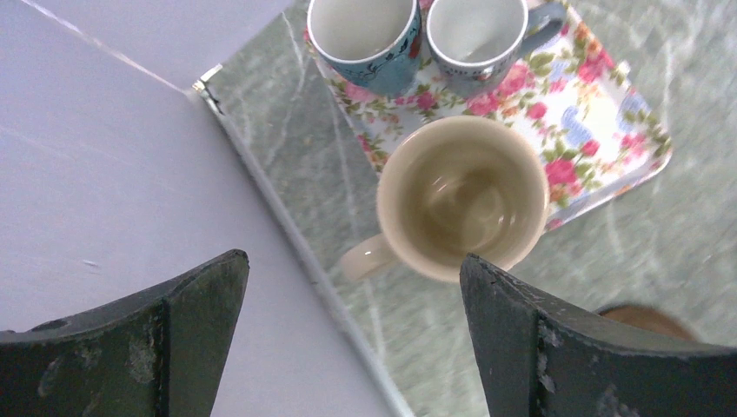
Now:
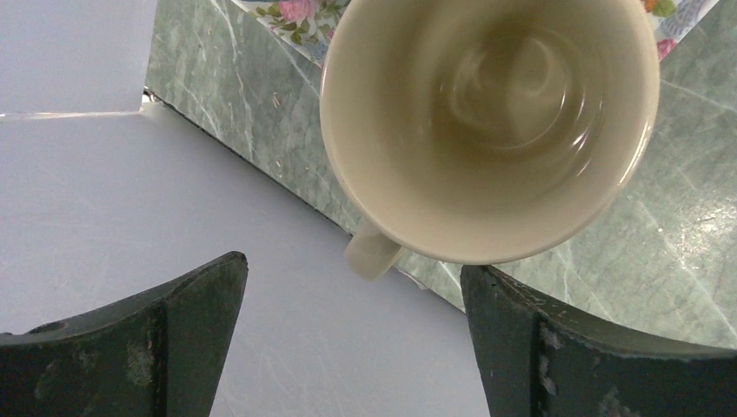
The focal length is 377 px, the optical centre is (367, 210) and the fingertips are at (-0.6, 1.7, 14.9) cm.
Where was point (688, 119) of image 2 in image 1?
[556, 271]
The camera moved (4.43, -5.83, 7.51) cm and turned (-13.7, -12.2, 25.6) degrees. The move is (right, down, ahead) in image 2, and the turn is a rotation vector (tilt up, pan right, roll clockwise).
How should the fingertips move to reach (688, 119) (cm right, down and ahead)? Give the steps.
Same point in image 1: (556, 271)
Lens distortion: small
With the camera's turn undone = (556, 271) rotated by (13.7, 12.2, -25.6) degrees = (661, 63)
Disparity in y = 63 - 119 = -56 px
Pixels from centre = 63 - 210 = -147 px
Depth = (focal length * move down - pixels from centre * move ahead) / disparity = (377 * (-5.83) - (-147) * 7.51) / (-56) = (-2197.91 - (-1103.97)) / (-56) = -1093.94 / (-56) = 19.5 cm
Right of the camera ≈ 16.9 cm
Down from the camera ≈ -4.8 cm
From the fingertips = (right, down, depth) - fingertips = (16.9, -4.8, 19.5) - (-0.6, 1.7, 14.9) = (17.5, -6.5, 4.6) cm
Between the fingers? no
